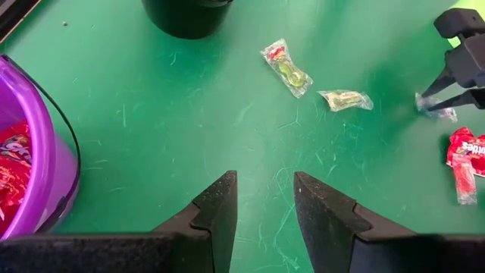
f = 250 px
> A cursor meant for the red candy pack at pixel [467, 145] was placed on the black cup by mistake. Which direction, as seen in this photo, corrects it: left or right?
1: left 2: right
2
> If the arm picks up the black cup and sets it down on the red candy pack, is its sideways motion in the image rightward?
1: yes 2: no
1
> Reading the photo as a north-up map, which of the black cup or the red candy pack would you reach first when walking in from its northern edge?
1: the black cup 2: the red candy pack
1
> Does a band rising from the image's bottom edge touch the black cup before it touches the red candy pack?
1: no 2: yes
1
